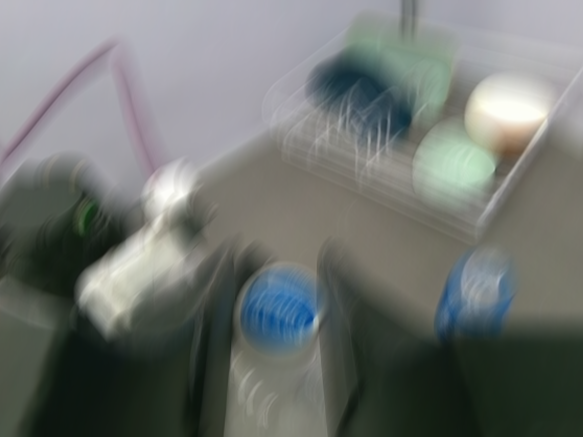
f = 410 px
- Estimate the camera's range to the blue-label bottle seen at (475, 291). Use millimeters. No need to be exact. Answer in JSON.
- {"estimate_mm": 363}
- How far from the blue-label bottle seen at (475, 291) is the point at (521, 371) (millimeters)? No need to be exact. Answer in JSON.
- {"estimate_mm": 365}
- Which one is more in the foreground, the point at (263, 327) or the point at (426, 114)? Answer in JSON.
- {"estimate": "point at (263, 327)"}
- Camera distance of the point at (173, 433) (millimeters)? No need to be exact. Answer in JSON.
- {"estimate_mm": 68}
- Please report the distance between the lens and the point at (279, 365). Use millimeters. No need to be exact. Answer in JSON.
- {"estimate_mm": 129}
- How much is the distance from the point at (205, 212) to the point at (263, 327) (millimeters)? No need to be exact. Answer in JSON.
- {"estimate_mm": 619}
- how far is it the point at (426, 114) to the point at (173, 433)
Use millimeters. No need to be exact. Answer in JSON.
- {"estimate_mm": 745}
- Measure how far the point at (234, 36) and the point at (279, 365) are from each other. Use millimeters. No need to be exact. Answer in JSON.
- {"estimate_mm": 678}
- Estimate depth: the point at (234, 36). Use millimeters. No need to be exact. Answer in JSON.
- {"estimate_mm": 696}
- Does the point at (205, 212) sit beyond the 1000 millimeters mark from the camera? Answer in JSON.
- {"estimate": false}
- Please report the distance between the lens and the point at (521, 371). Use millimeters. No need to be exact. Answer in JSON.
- {"estimate_mm": 32}
